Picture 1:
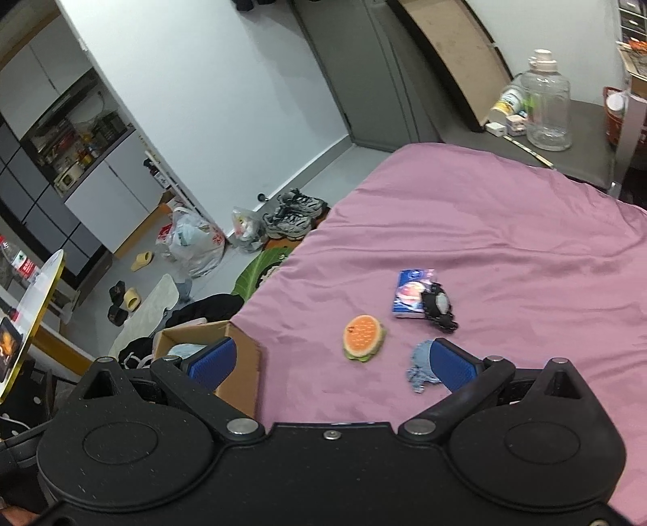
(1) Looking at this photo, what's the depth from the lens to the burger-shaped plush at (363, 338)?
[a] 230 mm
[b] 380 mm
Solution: b
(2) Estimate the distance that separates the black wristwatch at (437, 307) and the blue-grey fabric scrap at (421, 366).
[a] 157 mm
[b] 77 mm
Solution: b
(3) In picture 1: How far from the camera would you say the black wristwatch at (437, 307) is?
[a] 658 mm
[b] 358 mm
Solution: b
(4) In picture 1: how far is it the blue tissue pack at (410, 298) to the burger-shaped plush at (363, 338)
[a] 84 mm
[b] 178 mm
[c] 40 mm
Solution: a
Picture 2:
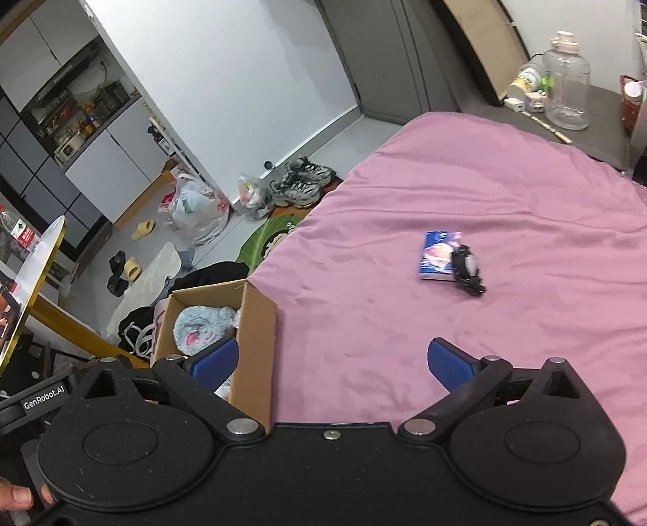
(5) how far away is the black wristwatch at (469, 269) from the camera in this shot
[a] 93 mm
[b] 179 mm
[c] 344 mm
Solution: c
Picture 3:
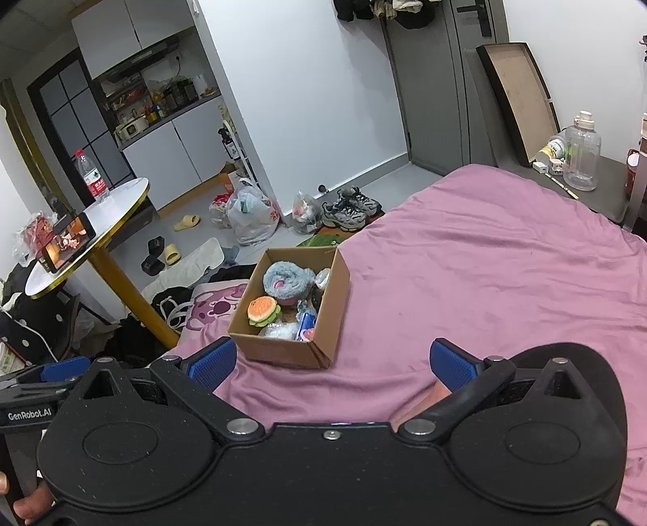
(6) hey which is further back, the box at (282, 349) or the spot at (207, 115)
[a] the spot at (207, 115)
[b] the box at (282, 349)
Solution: a
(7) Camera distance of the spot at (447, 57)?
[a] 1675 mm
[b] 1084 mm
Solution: b
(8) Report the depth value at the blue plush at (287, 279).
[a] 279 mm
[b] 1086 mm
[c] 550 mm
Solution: c
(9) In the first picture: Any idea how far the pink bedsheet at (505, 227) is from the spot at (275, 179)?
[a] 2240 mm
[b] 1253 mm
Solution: b
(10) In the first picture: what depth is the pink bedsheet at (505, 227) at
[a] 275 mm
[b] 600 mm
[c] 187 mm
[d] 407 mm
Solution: d
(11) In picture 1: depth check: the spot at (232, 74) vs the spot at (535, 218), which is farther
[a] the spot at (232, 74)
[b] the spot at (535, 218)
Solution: a
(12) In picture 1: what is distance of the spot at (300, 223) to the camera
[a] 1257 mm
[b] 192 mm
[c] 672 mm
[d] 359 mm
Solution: a
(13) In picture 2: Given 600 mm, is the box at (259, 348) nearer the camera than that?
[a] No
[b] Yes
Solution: b
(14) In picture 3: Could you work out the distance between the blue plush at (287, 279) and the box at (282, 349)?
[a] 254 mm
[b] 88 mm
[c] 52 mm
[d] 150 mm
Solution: d
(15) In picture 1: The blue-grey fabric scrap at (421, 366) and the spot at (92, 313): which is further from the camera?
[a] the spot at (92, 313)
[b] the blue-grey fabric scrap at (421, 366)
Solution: a
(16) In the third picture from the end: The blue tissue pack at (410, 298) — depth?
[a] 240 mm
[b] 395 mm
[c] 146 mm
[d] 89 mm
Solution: b
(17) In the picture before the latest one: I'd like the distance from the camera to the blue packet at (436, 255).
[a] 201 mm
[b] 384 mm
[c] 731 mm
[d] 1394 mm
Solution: b
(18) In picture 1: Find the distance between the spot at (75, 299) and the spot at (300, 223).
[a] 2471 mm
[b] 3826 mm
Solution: a
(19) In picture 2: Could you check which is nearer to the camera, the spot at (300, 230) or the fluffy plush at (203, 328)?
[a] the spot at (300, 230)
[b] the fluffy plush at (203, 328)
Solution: b
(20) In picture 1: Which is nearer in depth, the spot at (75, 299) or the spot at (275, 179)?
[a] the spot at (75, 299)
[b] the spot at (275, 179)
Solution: b
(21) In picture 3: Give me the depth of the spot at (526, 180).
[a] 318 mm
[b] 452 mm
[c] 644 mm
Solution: c
